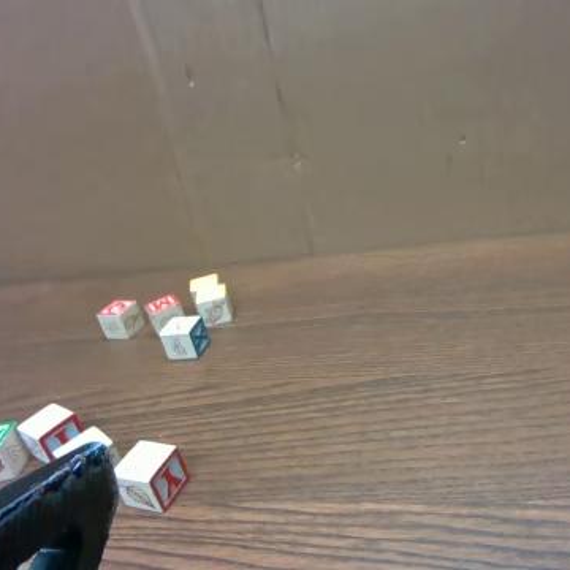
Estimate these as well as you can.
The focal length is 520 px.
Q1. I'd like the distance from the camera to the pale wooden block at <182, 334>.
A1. 467 mm

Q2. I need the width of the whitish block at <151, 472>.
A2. 41 mm

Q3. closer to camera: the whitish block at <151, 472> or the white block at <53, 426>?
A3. The whitish block

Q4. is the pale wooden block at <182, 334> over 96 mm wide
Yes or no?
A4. No

